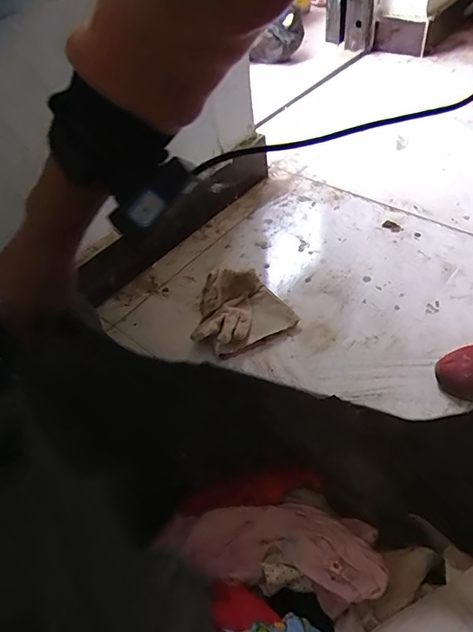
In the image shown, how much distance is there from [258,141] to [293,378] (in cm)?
58.8

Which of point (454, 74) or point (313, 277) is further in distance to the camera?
point (454, 74)

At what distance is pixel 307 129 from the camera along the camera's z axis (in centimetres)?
134.1

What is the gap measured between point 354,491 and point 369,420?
139 millimetres

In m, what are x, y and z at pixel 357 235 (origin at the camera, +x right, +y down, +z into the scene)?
(0.248, -0.164, 0.905)

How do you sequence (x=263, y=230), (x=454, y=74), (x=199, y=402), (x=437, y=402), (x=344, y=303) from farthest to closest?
(x=454, y=74) → (x=263, y=230) → (x=344, y=303) → (x=437, y=402) → (x=199, y=402)

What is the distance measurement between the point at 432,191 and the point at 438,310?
340mm

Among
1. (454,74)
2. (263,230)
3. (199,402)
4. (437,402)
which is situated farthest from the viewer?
(454,74)

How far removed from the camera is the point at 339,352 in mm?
722

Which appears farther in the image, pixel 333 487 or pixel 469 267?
pixel 469 267

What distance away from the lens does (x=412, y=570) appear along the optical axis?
426 mm

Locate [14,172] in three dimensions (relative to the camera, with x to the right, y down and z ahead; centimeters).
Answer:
(-23.4, -15.1, 46.8)

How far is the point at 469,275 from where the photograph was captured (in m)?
0.792

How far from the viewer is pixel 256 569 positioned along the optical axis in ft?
1.368

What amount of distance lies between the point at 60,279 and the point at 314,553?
13.16 inches

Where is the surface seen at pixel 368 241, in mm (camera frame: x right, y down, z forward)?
(265, -150, 889)

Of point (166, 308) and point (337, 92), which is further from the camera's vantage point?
point (337, 92)

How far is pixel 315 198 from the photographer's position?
3.283ft

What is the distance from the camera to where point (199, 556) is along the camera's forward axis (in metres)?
0.424

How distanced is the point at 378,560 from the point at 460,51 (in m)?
1.521

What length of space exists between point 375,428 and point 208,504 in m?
0.196

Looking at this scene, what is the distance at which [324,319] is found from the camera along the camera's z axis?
77.2 centimetres

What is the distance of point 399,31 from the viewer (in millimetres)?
1444
